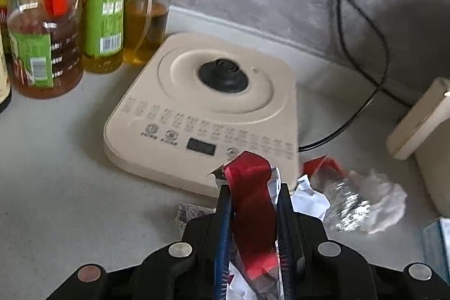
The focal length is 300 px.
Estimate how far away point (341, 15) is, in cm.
36.5
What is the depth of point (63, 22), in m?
0.23
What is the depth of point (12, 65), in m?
0.24
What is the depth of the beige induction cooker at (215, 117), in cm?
28.6
